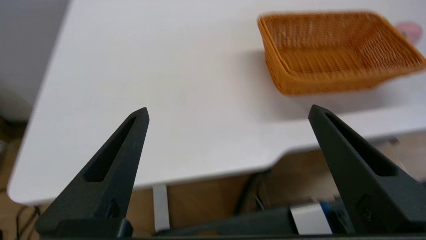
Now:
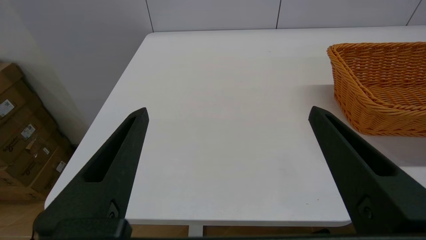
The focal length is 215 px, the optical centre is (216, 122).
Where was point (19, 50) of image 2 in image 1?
out of view
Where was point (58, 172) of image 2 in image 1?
out of view
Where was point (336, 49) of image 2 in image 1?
[264, 19]
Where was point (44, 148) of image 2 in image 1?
out of view
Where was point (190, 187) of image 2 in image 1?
[148, 157]
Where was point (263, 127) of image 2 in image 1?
[206, 96]
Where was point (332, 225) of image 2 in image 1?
[259, 169]
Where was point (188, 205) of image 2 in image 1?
[148, 172]
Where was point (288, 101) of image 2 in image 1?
[227, 68]
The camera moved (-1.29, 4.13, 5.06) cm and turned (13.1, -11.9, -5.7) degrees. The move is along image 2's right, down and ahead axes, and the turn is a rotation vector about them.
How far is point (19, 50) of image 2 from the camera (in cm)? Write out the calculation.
In image 1: out of view, so can't triangulate
Estimated depth ≈ 79.1 cm
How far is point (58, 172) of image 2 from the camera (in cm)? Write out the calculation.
In image 1: out of view, so can't triangulate
Estimated depth ≈ 110.0 cm
